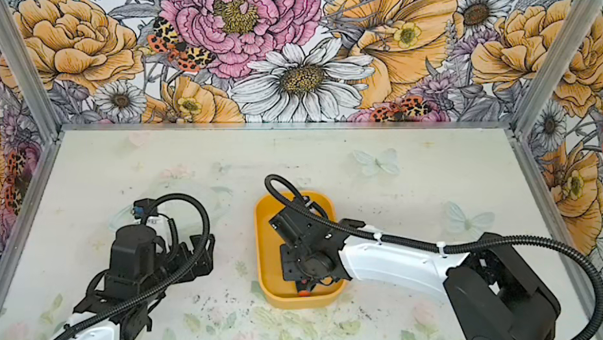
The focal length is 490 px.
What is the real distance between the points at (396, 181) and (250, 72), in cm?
42.5
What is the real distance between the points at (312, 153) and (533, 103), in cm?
55.2
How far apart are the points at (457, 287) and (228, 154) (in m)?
0.758
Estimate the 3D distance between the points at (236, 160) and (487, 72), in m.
0.626
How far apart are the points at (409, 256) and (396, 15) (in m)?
0.639
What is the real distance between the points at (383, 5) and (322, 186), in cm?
40.9
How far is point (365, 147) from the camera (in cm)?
122.0
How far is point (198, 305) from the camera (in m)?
0.939
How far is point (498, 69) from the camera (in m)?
1.158
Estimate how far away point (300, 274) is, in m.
0.864
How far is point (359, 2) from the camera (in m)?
1.026
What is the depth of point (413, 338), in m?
0.897
